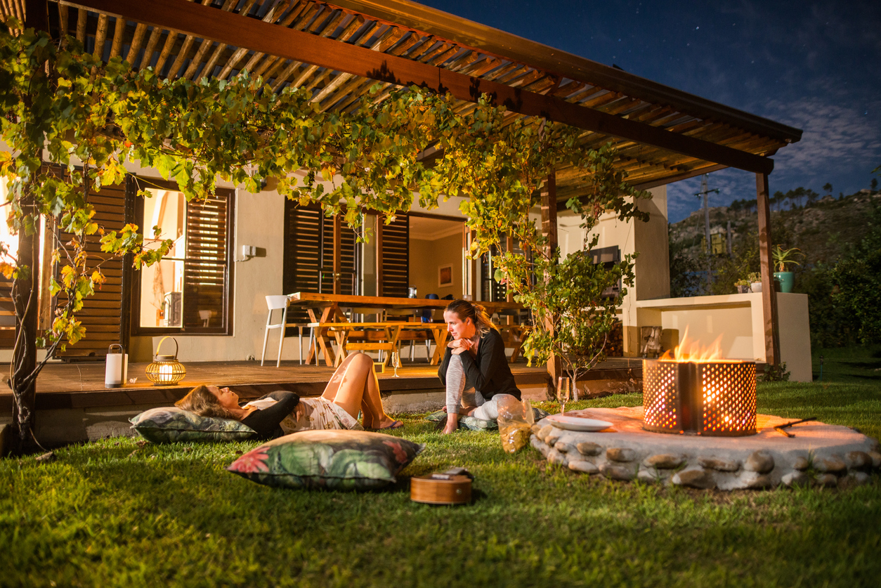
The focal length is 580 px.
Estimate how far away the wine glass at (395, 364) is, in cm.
620.5
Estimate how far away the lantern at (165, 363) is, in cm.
426.6
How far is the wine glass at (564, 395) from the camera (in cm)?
373.6
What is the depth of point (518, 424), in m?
3.297
